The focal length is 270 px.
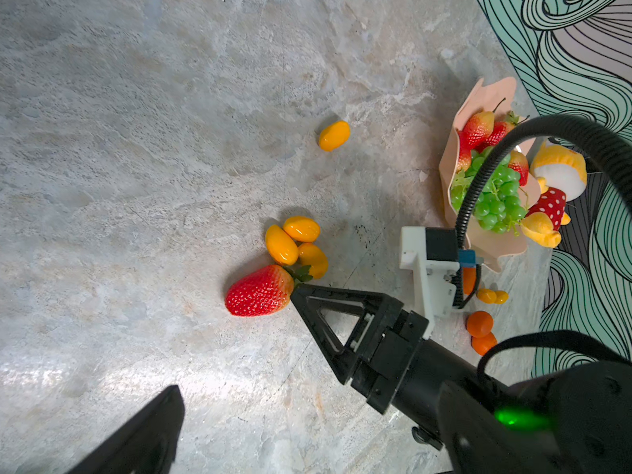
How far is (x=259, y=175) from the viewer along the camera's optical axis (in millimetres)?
249

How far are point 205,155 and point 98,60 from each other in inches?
3.34

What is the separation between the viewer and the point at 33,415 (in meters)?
0.167

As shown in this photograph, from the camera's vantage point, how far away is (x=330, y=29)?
0.947ft

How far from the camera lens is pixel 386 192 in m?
0.344

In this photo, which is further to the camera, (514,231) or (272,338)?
(514,231)

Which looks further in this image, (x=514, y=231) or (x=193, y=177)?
(x=514, y=231)

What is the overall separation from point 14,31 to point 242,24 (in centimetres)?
15.0

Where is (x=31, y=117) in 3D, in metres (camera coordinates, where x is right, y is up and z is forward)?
(-0.177, 0.070, 0.164)

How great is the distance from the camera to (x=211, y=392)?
229 millimetres

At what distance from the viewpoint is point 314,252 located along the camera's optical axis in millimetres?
263

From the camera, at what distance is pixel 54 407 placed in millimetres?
172

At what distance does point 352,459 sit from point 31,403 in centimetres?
32.1

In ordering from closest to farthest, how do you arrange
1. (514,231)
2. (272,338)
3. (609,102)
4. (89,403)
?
(89,403)
(272,338)
(514,231)
(609,102)

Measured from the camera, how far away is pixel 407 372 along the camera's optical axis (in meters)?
0.186

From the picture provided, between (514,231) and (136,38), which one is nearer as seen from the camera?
(136,38)

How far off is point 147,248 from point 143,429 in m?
0.158

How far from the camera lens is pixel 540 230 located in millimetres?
513

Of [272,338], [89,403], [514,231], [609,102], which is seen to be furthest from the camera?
[609,102]

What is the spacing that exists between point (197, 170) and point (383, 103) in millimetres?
240

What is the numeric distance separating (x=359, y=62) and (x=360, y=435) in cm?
42.0

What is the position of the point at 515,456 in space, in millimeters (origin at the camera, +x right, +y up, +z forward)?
(46, -48, 62)

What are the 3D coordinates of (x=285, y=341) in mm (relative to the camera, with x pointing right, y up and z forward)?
(-32, -99, 268)
